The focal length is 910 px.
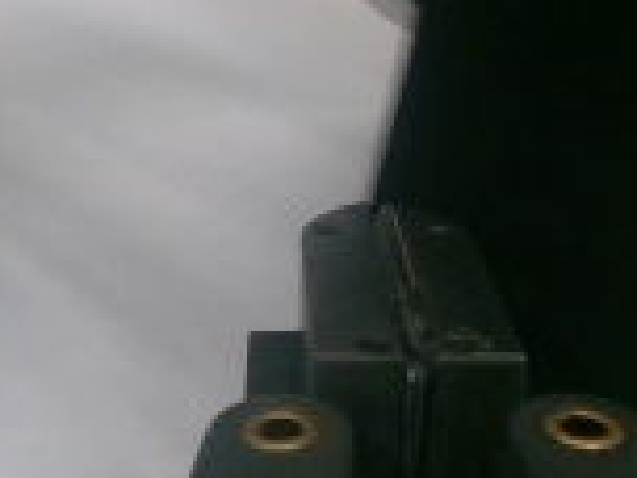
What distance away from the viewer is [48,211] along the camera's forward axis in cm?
19.6

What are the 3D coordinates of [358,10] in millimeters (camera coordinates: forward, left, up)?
(231, -10, 58)

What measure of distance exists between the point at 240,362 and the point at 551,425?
10.1 centimetres

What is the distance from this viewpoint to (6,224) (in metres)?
0.195

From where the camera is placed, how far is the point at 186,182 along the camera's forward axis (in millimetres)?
197

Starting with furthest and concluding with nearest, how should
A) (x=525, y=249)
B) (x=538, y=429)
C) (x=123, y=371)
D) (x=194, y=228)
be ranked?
1. (x=194, y=228)
2. (x=123, y=371)
3. (x=525, y=249)
4. (x=538, y=429)

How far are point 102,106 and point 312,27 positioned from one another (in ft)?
0.183

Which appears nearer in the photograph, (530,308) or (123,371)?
(530,308)

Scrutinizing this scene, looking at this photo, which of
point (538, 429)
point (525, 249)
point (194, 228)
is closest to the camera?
point (538, 429)

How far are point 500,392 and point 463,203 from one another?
2.4cm

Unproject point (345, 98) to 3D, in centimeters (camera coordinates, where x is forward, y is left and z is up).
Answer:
(20.9, -0.6, 3.2)

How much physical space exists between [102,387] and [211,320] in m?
0.023

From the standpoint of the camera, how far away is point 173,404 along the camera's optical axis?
0.162 metres

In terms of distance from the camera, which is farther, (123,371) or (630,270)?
(123,371)

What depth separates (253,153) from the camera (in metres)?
0.201

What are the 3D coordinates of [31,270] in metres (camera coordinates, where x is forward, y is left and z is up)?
(0.185, 0.059, -0.006)

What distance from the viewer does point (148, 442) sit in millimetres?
158

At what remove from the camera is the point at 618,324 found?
9.0 centimetres

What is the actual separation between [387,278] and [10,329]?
11.1 cm

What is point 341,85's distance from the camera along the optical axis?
0.212 metres

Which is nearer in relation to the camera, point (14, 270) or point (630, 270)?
point (630, 270)

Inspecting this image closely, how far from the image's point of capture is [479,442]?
76 mm
